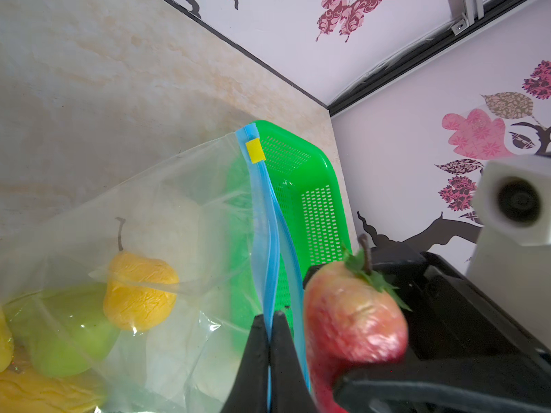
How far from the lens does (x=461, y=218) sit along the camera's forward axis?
0.621 m

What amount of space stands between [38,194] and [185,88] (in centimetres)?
26.0

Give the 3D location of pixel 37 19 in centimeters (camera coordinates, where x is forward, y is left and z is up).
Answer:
(25.6, 28.6, 21.0)

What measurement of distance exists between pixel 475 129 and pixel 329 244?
489mm

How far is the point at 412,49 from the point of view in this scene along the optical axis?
2.253 ft

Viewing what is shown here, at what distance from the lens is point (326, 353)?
0.102 m

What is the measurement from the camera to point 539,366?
0.100 metres

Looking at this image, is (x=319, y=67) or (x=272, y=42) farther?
(x=319, y=67)

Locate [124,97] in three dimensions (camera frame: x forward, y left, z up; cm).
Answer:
(31.1, 21.3, 14.5)

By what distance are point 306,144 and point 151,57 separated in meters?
0.302

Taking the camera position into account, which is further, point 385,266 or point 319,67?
point 319,67

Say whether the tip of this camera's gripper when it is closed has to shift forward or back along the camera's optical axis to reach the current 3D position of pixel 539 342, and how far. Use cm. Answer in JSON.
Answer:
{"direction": "forward", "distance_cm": 2.0}

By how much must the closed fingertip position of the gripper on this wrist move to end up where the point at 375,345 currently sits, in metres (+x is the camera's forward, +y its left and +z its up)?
(0.000, -0.045, -0.005)

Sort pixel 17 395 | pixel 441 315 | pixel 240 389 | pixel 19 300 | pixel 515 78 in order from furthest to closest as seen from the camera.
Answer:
pixel 515 78
pixel 19 300
pixel 17 395
pixel 441 315
pixel 240 389

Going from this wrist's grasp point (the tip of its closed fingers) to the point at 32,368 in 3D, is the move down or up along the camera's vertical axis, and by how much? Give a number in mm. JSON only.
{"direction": "down", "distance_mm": 69}

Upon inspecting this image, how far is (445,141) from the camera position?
647mm

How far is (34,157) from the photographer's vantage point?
23.0 cm

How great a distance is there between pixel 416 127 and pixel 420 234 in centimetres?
29.6

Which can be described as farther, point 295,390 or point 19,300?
point 19,300

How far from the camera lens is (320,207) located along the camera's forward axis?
20.56 inches

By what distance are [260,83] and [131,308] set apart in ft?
1.715

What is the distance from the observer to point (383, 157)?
0.752 m

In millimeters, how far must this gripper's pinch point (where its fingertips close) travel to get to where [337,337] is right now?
30

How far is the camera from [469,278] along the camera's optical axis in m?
0.154

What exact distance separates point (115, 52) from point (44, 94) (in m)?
0.117

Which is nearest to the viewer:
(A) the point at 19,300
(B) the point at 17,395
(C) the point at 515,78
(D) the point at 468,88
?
(B) the point at 17,395

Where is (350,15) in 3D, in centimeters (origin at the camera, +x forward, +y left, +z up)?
(56.6, -18.6, 44.9)
